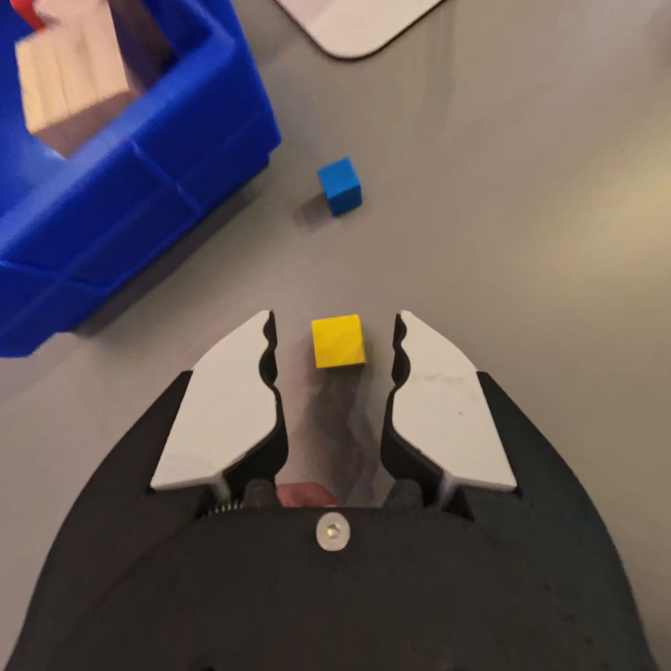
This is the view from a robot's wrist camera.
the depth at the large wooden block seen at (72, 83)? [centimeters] roughly 12.4 centimeters
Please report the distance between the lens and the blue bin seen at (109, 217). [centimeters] roughly 13.5 centimeters
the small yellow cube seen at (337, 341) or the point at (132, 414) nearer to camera the small yellow cube seen at (337, 341)
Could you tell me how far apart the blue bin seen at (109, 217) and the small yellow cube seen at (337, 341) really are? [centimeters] roughly 12.6 centimeters
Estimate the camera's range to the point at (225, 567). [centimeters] roughly 4.5 centimeters
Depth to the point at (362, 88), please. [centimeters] roughly 19.3 centimeters
